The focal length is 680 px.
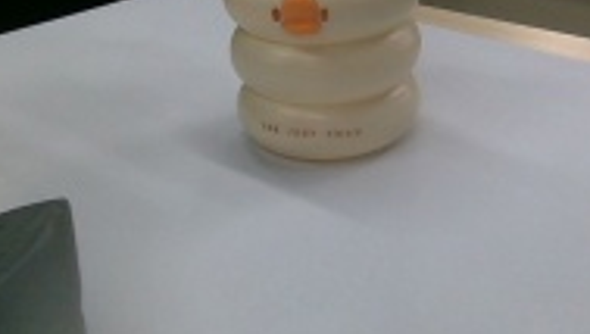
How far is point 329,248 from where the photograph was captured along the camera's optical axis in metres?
0.293

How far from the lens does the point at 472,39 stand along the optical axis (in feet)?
1.658

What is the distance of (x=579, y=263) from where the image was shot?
26.6cm

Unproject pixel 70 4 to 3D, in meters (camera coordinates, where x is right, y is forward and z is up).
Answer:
(-0.315, 0.986, 0.229)

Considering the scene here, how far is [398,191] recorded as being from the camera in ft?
1.076

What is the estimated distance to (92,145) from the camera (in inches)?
15.92

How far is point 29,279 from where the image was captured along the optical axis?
0.247 ft

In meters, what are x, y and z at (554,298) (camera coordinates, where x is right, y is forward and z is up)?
(0.099, 0.251, -0.050)

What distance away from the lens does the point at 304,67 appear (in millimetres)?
329

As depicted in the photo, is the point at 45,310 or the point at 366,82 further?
the point at 366,82

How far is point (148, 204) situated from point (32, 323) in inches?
10.55

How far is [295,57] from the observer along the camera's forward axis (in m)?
0.329

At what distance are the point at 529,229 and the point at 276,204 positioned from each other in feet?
0.388

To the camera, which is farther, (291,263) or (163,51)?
(163,51)

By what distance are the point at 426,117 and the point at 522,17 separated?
1.358 metres

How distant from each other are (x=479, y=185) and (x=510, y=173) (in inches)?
0.83

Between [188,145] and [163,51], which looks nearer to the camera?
[188,145]
